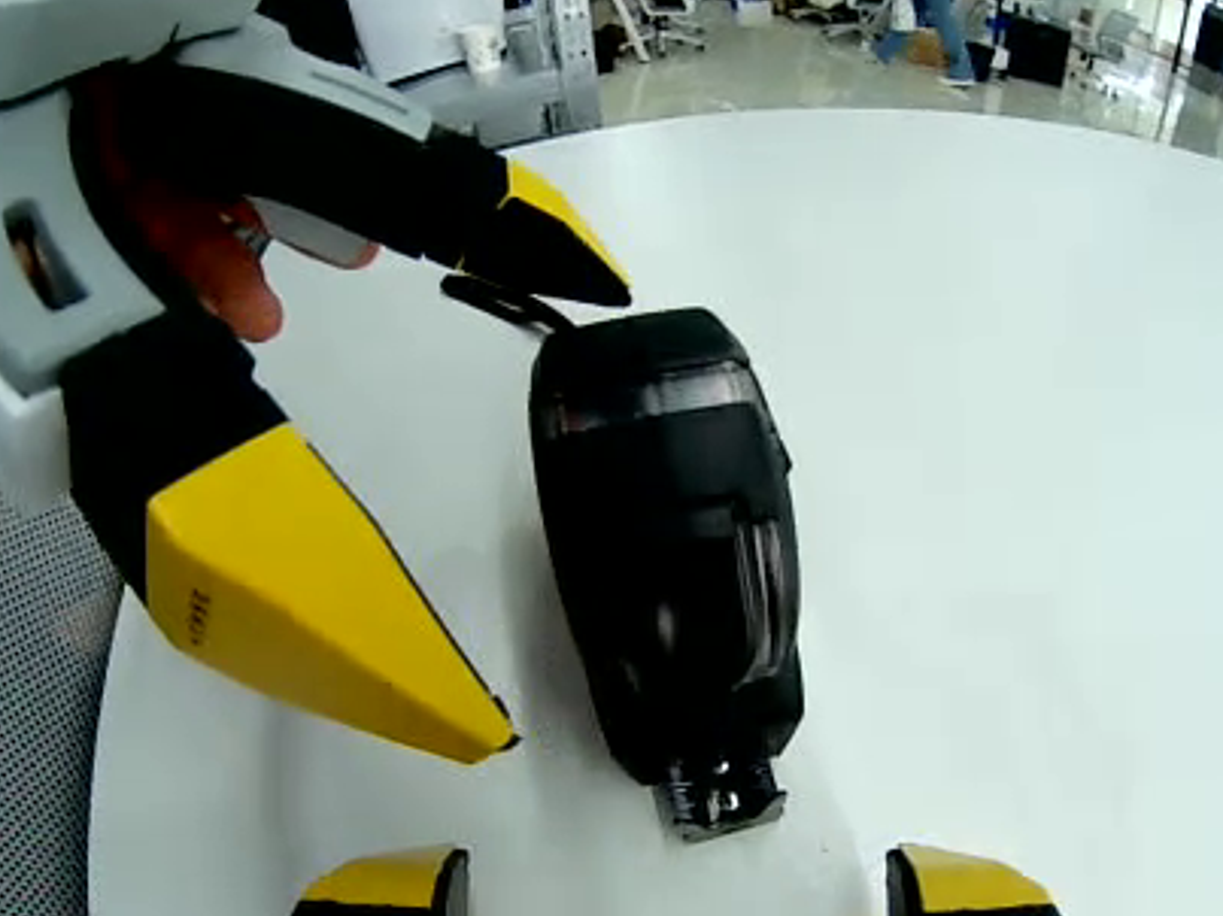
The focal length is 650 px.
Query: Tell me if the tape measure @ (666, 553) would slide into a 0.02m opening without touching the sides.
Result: no
